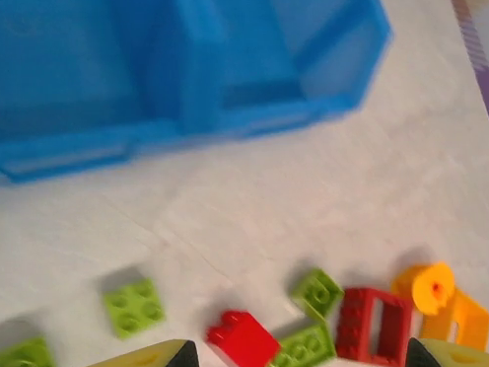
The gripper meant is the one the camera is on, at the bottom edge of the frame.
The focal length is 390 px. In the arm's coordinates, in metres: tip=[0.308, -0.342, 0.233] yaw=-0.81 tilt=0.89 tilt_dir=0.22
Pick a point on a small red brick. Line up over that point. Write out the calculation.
Small red brick: pixel (244, 341)
Spot straight below the gripper: (138, 336)
Error right in the image ≈ 0.066 m
Error up in the image ≈ -0.003 m
Image right, in the arm's axes = (cos(yaw), sin(yaw)) = (cos(-0.81), sin(-0.81)) = (0.689, -0.724)
Image up, in the arm's axes = (-sin(yaw), cos(yaw)) = (0.724, 0.689)
Move = error right × image right + error up × image up = 0.066 × (0.689, -0.724) + (-0.003) × (0.724, 0.689) = (0.043, -0.050) m
Target = tip + move = (0.308, -0.342) + (0.043, -0.050) = (0.351, -0.392) m
Distance to move = √(0.043² + (-0.050)²) = 0.066 m
Lined up to begin with (within 0.02 m)? 0.066 ≥ 0.02, so no
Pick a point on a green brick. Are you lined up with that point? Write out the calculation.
Green brick: pixel (302, 355)
Spot straight below the gripper: (138, 336)
Error right in the image ≈ 0.128 m
Error up in the image ≈ -0.017 m
Image right, in the arm's axes = (cos(yaw), sin(yaw)) = (cos(-0.81), sin(-0.81)) = (0.689, -0.724)
Image up, in the arm's axes = (-sin(yaw), cos(yaw)) = (0.724, 0.689)
Move = error right × image right + error up × image up = 0.128 × (0.689, -0.724) + (-0.017) × (0.724, 0.689) = (0.076, -0.104) m
Target = tip + move = (0.308, -0.342) + (0.076, -0.104) = (0.384, -0.446) m
Distance to move = √(0.076² + (-0.104)²) = 0.129 m
Lined up (within 0.02 m)? 0.129 ≥ 0.02, so no
